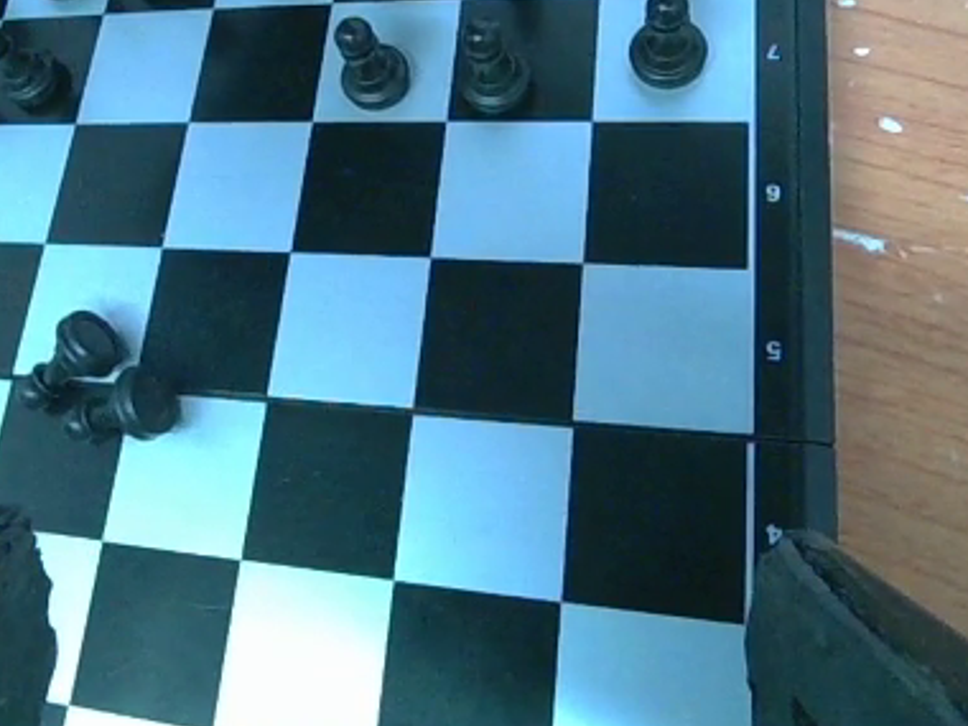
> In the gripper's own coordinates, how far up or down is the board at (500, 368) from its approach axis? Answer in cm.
down by 4.3 cm
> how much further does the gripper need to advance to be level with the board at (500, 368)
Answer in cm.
about 9.2 cm
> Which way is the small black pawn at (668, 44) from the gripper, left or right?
right
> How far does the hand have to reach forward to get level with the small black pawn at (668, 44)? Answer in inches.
about 5.0 in
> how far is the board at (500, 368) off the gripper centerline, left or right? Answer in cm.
right by 1.8 cm
